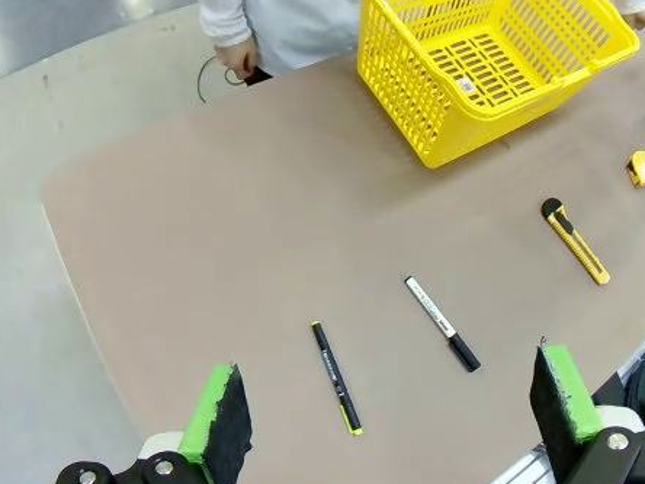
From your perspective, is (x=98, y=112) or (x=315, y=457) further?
(x=98, y=112)

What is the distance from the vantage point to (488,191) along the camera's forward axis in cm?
69.4

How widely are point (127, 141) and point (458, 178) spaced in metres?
0.44

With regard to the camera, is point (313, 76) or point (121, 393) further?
point (313, 76)

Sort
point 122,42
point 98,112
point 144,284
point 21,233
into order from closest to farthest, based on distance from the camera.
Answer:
point 144,284
point 21,233
point 98,112
point 122,42

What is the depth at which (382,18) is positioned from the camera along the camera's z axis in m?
0.56

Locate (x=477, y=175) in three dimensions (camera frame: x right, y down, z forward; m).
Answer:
(0.214, -0.091, 0.702)

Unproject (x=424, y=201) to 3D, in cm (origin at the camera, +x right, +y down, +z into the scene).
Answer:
(13.3, -5.2, 67.4)

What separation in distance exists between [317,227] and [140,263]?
0.22m

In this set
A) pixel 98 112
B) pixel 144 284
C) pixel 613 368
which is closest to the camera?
pixel 144 284

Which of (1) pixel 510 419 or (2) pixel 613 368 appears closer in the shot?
(1) pixel 510 419

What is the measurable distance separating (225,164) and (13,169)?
125.6 centimetres

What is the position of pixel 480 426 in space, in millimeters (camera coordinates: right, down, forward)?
(183, 220, 577)

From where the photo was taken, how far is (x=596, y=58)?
0.66m

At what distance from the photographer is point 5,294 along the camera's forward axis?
1366mm

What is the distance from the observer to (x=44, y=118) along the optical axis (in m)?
1.60

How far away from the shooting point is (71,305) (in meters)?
1.39

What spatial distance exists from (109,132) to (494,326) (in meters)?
1.43

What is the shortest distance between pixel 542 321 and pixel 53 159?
1527 mm

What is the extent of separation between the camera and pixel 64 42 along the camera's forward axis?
1.77 metres

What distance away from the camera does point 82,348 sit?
1.35 metres

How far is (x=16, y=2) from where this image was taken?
71.57 inches

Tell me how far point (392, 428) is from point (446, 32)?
1.932 ft
